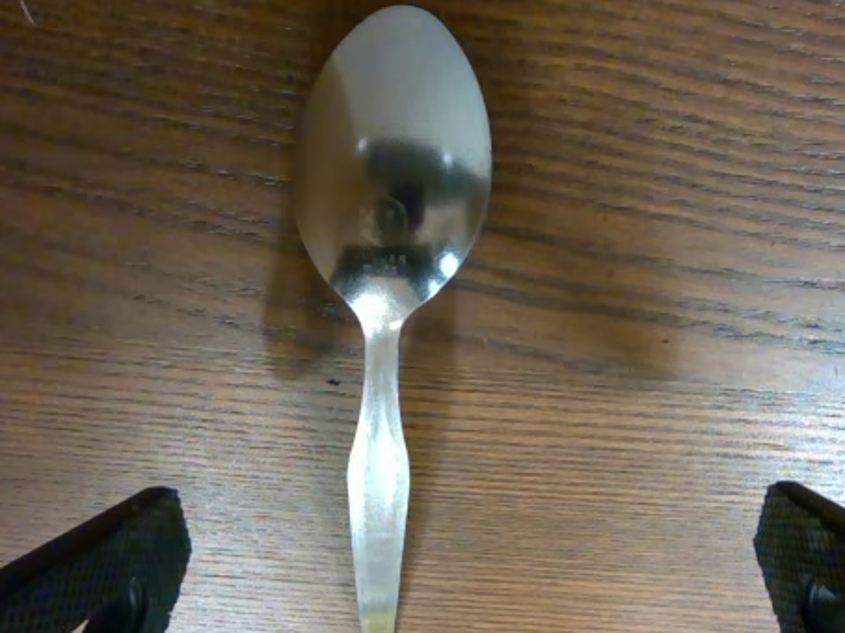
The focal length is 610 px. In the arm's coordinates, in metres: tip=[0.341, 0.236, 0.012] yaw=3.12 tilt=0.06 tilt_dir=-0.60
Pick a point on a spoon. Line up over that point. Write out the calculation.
Spoon: pixel (393, 174)
Going straight down, the gripper lands at: (477, 433)
Error right in the picture ~ -0.011 m
Error up in the picture ~ 0.053 m
Picture right, in the arm's axes = (cos(yaw), sin(yaw)) = (cos(3.12), sin(3.12)) = (-1.000, 0.022)
Picture up, in the arm's axes = (-sin(yaw), cos(yaw)) = (-0.022, -1.000)
Move = error right * picture right + error up * picture up = -0.011 * (-1.000, 0.022) + 0.053 * (-0.022, -1.000) = (0.010, -0.053) m
Goal = tip + move = (0.341, 0.236) + (0.010, -0.053) = (0.351, 0.183) m
Distance to move = sqrt(0.010**2 + (-0.053)**2) = 0.054 m
Lined up before the move (within 0.02 m)? 0.054 >= 0.02, so no
